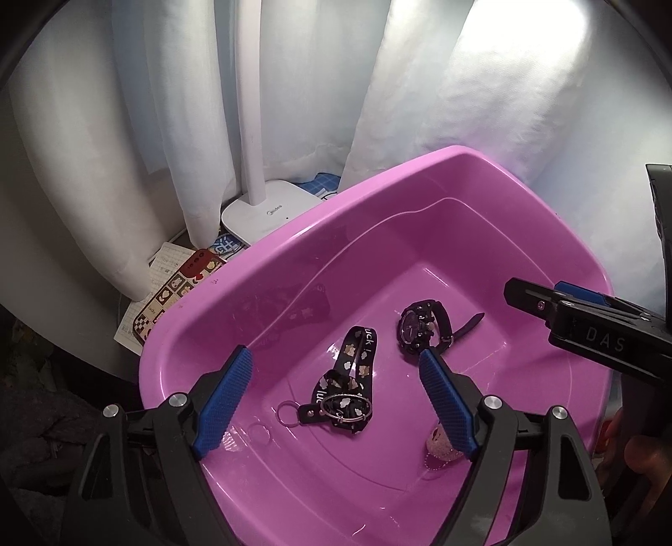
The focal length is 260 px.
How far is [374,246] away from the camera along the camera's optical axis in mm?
225

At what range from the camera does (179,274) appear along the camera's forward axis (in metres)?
0.31

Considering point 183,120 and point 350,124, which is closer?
point 183,120

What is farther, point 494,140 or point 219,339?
point 494,140

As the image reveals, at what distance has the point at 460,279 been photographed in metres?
0.34

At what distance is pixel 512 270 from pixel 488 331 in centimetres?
10.3

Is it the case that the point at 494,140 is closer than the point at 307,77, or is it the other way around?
the point at 494,140

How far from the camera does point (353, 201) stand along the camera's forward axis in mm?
157

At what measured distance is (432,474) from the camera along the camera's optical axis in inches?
8.47

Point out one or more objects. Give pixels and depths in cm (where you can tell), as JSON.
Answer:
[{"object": "small chain", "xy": [439, 447]}, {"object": "black wristwatch", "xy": [422, 328], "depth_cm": 26.2}, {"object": "pink plastic basin", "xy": [294, 248], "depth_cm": 14.0}]

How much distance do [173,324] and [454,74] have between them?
0.31 m

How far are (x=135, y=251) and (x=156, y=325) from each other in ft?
0.85

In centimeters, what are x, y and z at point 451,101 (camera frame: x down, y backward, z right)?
(-18.6, -20.0, 11.9)

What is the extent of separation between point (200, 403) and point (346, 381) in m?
0.21

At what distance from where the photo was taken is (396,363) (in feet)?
0.95

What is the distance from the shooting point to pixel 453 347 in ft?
1.01

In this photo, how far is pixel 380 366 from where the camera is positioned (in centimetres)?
28.5

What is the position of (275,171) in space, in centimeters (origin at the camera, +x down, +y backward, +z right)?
(-17.4, -37.6, -9.7)
